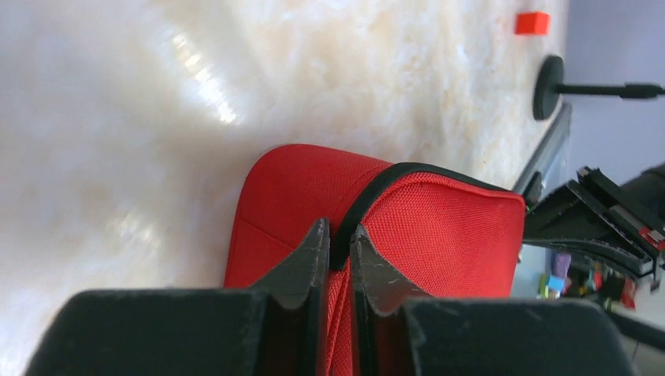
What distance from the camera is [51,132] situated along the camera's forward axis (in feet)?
0.437

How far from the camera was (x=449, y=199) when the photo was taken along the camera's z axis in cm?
19.9

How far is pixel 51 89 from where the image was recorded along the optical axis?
0.427 ft

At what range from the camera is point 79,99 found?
0.137 metres

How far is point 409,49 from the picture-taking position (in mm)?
288

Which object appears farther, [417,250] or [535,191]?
[535,191]

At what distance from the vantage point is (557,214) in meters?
0.340

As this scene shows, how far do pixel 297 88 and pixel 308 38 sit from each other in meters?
0.031

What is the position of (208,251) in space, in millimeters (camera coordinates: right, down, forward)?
(-75, 36, 195)

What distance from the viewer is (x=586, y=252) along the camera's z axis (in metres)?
0.323

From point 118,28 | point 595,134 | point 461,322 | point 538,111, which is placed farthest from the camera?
point 595,134

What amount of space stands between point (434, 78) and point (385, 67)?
80 millimetres

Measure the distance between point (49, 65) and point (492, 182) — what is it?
0.515m

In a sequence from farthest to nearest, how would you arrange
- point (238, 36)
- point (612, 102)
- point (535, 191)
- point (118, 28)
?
point (612, 102)
point (535, 191)
point (238, 36)
point (118, 28)

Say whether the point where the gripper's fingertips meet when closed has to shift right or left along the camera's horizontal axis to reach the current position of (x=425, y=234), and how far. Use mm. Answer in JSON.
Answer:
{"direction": "right", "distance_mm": 49}

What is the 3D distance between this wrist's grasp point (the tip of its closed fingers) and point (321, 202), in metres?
0.018

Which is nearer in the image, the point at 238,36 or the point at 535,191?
the point at 238,36

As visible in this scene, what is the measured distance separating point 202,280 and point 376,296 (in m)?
0.156

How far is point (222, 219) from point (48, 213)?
0.259 ft

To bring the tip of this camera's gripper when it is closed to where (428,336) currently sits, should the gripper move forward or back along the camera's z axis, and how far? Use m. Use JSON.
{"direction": "back", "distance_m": 0.115}

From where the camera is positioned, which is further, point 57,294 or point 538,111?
point 538,111

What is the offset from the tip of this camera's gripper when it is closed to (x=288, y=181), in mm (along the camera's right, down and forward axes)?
(-26, -23, 30)

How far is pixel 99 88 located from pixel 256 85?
76mm

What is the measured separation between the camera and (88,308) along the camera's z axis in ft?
0.107

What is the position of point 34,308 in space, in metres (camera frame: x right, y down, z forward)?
(-0.129, 0.051, 0.142)

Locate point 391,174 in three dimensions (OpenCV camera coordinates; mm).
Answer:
(25, -6, 158)

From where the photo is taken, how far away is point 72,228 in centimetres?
14.5
